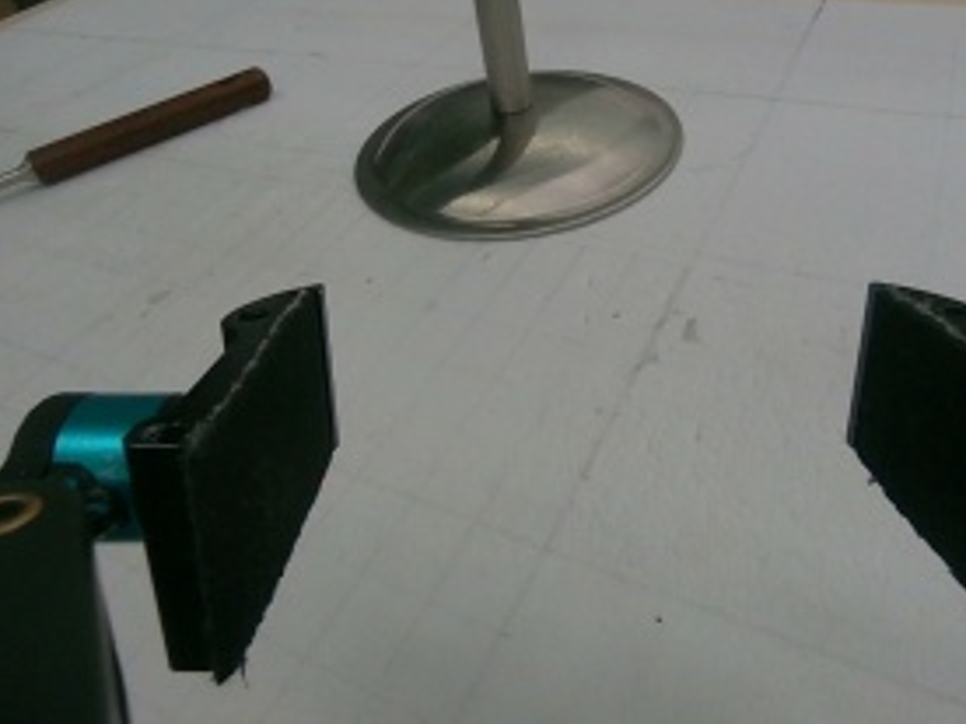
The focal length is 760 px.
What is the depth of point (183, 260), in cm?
31.0
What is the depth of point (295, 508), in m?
0.088
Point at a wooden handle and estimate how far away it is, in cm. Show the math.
Position in the image: (85, 152)
Edge pixels: (34, 170), (266, 81)
Size in pixels = √((266 - 34)² + (170 - 81)²) = 248 px
Physical size ≈ 12.2 cm
Depth = focal length · physical size / size in pixels = 760 · 12.2 / 248 = 37.4 cm
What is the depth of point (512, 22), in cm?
30.7
